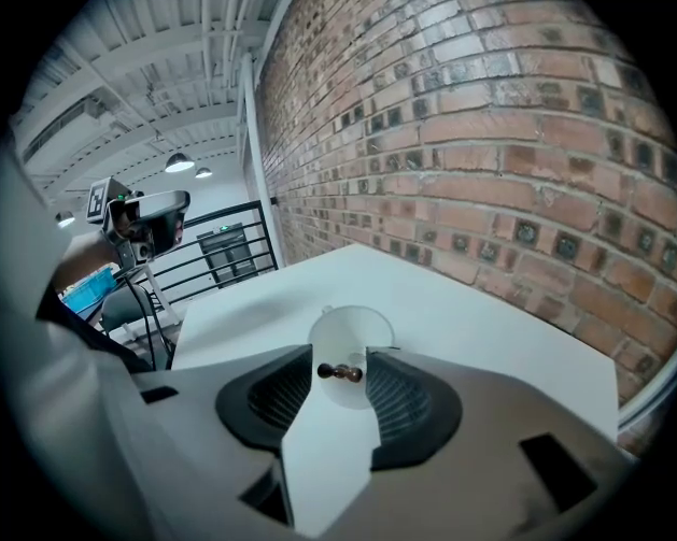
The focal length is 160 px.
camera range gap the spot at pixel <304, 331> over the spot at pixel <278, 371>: 20.1 centimetres
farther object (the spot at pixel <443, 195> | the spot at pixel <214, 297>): the spot at pixel <214, 297>
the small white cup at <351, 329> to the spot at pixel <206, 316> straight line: 37.2 centimetres
